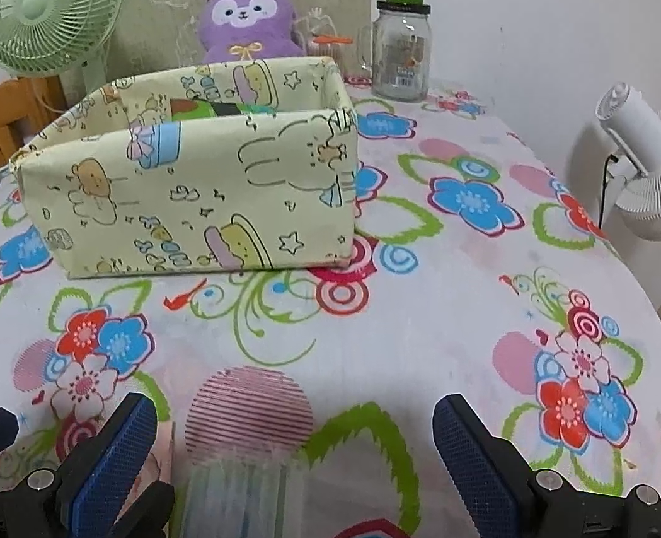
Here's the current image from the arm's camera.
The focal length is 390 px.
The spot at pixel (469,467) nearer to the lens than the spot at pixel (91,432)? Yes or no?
Yes
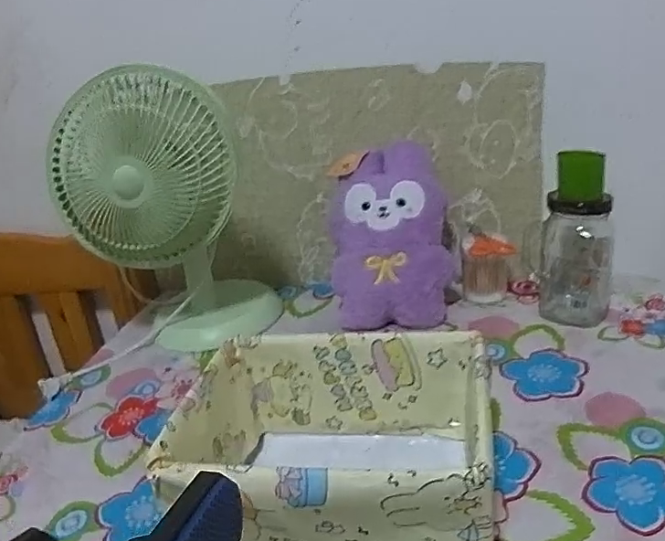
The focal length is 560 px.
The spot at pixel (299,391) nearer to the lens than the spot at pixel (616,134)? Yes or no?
Yes
